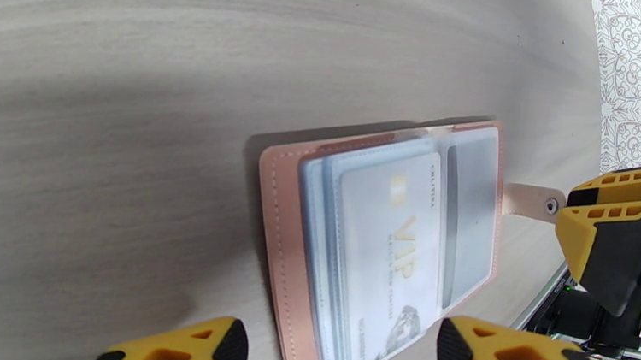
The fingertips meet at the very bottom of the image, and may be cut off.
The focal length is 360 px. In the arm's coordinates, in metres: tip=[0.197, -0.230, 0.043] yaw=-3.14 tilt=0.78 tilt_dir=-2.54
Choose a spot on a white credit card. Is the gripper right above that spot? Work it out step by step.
White credit card: at (391, 208)
Going straight down, the gripper lands at: (275, 306)
Error right in the picture: about 0.044 m
Error up in the picture: about 0.031 m
Picture right, in the arm's axes = (cos(yaw), sin(yaw)) = (cos(-3.14), sin(-3.14)) = (-1.000, -0.002)
Picture up, in the arm's axes = (-sin(yaw), cos(yaw)) = (0.002, -1.000)
Move = error right * picture right + error up * picture up = 0.044 * (-1.000, -0.002) + 0.031 * (0.002, -1.000) = (-0.044, -0.031) m
Target = tip + move = (0.197, -0.230) + (-0.044, -0.031) = (0.153, -0.261) m
Length of the move = sqrt((-0.044)^2 + (-0.031)^2) = 0.054 m
Lined up (within 0.02 m)? 0.054 >= 0.02, so no
